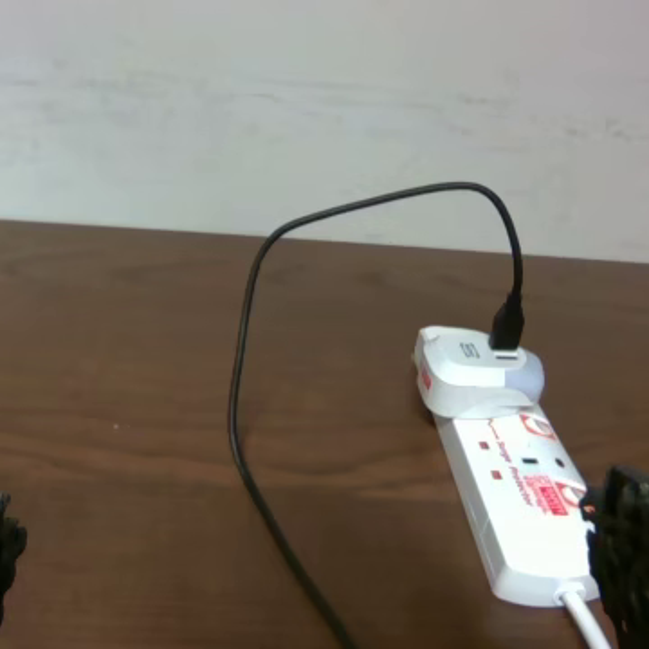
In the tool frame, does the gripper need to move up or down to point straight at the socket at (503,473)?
down

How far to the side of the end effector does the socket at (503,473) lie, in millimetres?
right by 114

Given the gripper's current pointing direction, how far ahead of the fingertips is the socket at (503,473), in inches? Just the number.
6.8

